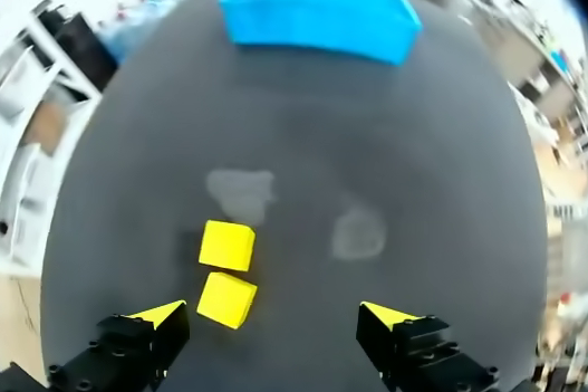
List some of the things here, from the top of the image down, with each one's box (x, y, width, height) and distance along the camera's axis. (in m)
yellow cube: [199, 220, 57, 51]; 0.157 m
yellow cube: [197, 273, 60, 56]; 0.147 m

